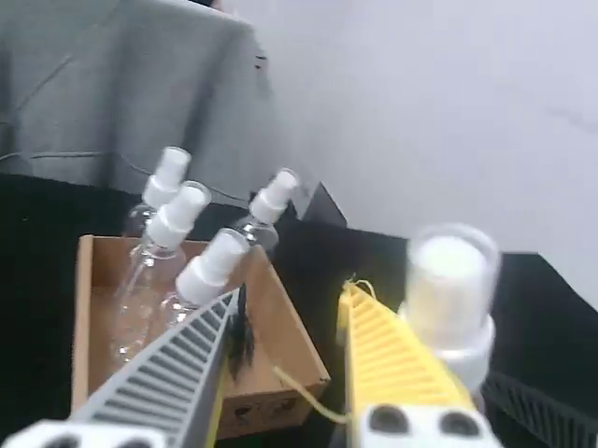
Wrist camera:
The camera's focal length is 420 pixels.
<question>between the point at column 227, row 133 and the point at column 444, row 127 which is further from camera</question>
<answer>The point at column 444, row 127</answer>
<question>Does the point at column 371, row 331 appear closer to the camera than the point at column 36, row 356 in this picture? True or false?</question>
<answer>True</answer>
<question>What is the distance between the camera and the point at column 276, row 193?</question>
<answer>31.7 cm</answer>
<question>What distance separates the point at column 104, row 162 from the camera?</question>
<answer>59.4 cm</answer>
